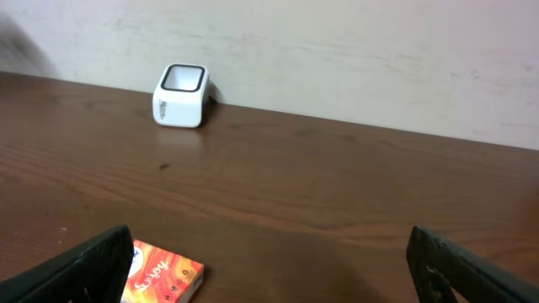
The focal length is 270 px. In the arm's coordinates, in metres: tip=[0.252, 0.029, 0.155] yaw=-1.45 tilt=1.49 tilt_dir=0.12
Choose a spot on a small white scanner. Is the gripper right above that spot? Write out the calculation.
Small white scanner: at (180, 93)
Going straight down, the gripper lands: below the picture
Offset right in the picture: about -0.153 m
Offset up in the picture: about 0.402 m
Picture right, in the arm's axes = (cos(yaw), sin(yaw)) = (cos(-1.45), sin(-1.45)) = (0.121, -0.993)
Picture up, in the arm's axes = (-sin(yaw), cos(yaw)) = (0.993, 0.121)
Move = offset right * picture right + offset up * picture up = -0.153 * (0.121, -0.993) + 0.402 * (0.993, 0.121) = (0.381, 0.201) m
Goal = tip + move = (0.252, 0.029) + (0.381, 0.201) = (0.633, 0.230) m
Length of the move = sqrt(0.381^2 + 0.201^2) = 0.431 m
Lined up (within 0.02 m)? 0.431 >= 0.02, so no
